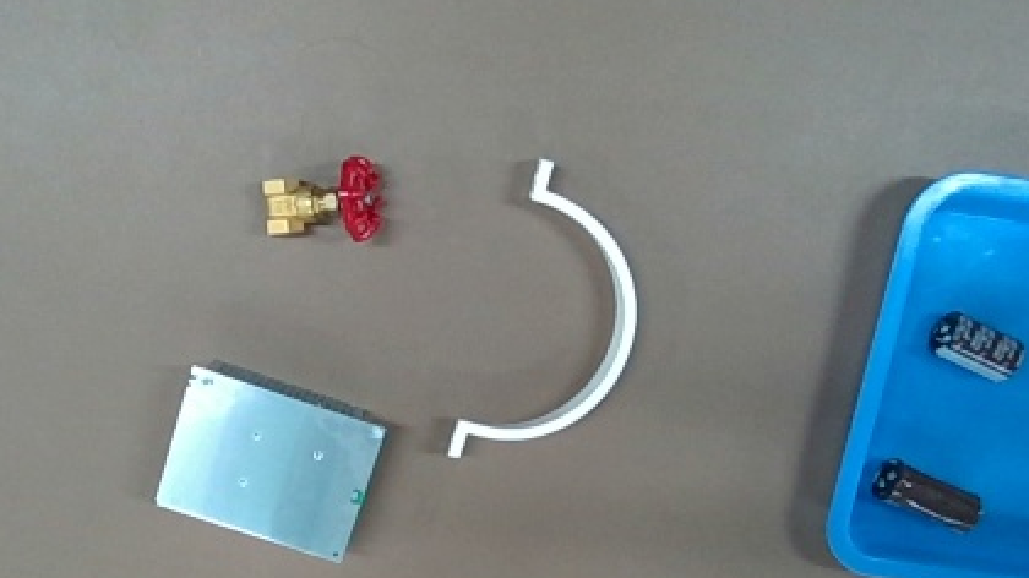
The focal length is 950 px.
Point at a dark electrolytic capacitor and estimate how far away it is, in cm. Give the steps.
Pixel: (902, 483)
Opposite edges: (878, 475), (979, 520)
Apparent size = sqrt((979 - 878)^2 + (520 - 475)^2) = 111 px
True size ≈ 7.1 cm
Depth = focal length * true size / apparent size = 950 * 7.1 / 111 = 60.8 cm
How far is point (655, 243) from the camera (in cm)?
61.3
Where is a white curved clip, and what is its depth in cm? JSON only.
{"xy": [625, 322], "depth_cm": 60.2}
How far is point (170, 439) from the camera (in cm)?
65.7
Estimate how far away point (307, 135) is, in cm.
60.7
